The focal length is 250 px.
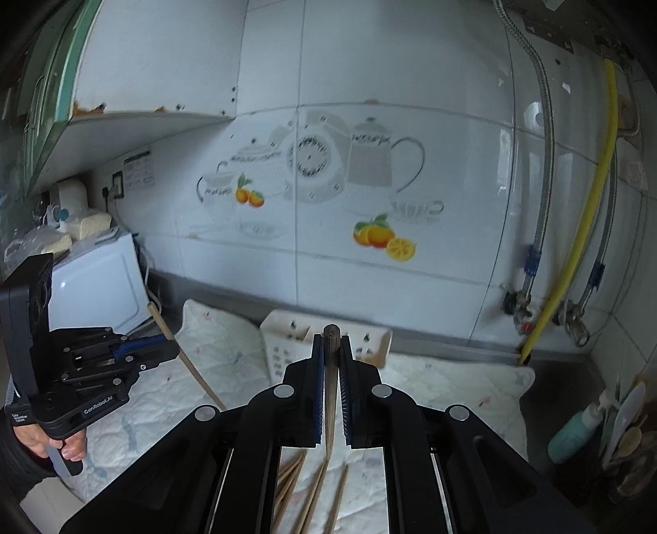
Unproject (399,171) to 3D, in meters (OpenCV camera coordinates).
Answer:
(0.103, -0.154, 0.328)

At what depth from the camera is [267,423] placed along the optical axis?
0.059m

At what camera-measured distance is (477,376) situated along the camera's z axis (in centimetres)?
37.5

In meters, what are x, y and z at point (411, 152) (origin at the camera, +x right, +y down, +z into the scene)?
(0.118, -0.179, 0.310)

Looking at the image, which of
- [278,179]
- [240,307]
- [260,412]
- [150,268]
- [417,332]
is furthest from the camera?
[150,268]

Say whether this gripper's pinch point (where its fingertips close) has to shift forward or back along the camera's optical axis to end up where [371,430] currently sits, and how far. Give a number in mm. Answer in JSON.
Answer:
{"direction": "back", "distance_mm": 67}

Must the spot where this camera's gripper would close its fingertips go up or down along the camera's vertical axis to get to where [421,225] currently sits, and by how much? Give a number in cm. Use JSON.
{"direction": "up", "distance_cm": 11.6}

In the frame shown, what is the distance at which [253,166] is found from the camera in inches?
15.58

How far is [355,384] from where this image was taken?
0.259 ft

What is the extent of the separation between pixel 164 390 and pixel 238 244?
33.3 cm

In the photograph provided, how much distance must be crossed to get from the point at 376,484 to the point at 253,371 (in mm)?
313

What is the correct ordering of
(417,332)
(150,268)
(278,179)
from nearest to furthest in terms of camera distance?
(278,179) → (417,332) → (150,268)

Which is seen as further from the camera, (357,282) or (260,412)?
(357,282)

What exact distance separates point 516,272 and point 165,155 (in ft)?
2.429

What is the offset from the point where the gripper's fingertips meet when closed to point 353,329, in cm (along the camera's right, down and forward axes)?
(4.0, 4.3, 26.9)

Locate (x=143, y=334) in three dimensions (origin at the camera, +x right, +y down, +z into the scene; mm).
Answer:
(-501, 148, 543)

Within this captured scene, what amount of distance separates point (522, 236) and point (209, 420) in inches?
16.50

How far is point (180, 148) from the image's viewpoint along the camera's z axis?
42.5 centimetres

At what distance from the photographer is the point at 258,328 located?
1.620ft

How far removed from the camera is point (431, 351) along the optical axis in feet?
1.330

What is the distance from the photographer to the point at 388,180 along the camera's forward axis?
0.339 metres

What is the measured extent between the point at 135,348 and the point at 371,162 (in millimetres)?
364

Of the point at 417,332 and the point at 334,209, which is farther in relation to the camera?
the point at 417,332

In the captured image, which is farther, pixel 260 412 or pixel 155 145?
pixel 155 145

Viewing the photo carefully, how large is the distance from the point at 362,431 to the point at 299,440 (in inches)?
0.72

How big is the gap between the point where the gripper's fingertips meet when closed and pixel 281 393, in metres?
0.059

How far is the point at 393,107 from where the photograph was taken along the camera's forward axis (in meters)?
0.289
